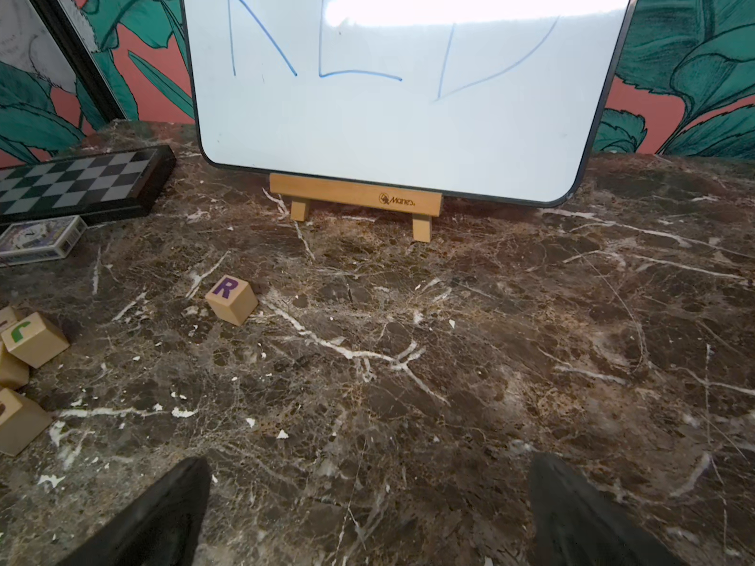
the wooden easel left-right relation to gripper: right
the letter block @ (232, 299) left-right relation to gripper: left
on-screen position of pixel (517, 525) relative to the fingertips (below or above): below
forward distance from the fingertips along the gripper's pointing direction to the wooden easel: 27 cm
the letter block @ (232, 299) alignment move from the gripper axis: 12 cm to the left, 5 cm down
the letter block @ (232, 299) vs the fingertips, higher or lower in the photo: higher
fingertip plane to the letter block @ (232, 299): 19 cm
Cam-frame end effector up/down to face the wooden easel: up
